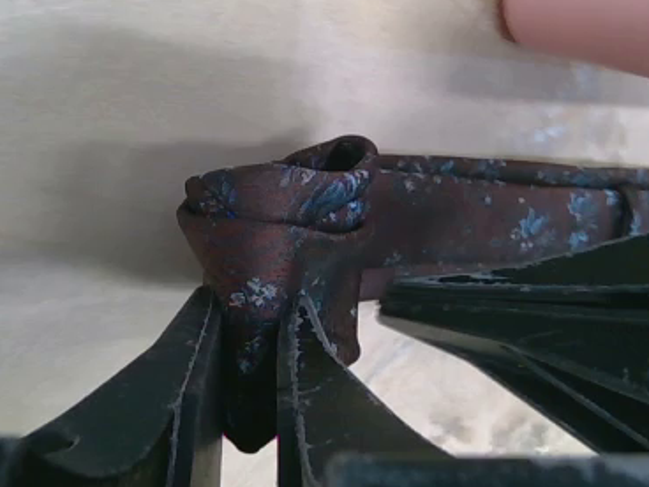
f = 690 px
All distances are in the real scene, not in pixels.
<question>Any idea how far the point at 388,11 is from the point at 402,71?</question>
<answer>2.1 centimeters</answer>
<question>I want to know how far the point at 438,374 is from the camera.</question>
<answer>30.2 centimeters</answer>
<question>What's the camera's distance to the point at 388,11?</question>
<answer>21.3 centimeters</answer>
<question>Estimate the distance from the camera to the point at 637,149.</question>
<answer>35.2 centimeters</answer>
